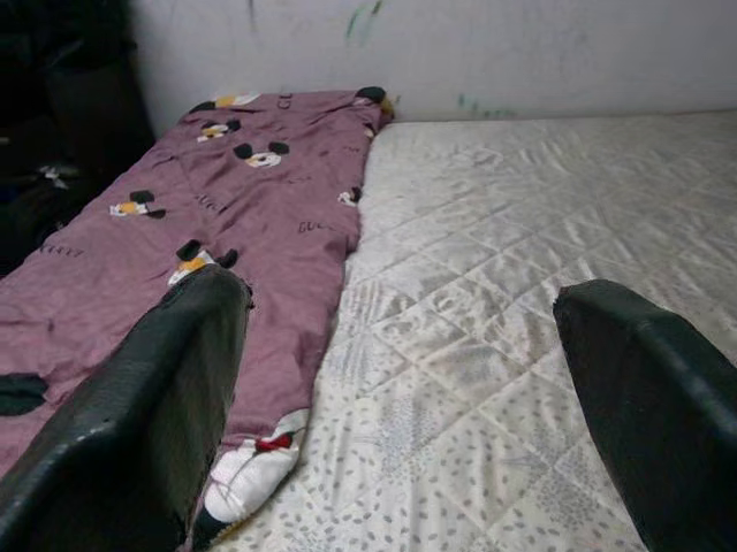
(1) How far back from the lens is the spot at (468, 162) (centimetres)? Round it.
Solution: 111 centimetres
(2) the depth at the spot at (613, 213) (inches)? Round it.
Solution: 34 inches
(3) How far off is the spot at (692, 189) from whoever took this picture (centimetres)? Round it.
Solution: 93 centimetres
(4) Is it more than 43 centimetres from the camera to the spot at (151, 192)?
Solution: yes
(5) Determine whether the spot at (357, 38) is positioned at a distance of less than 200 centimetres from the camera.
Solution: yes
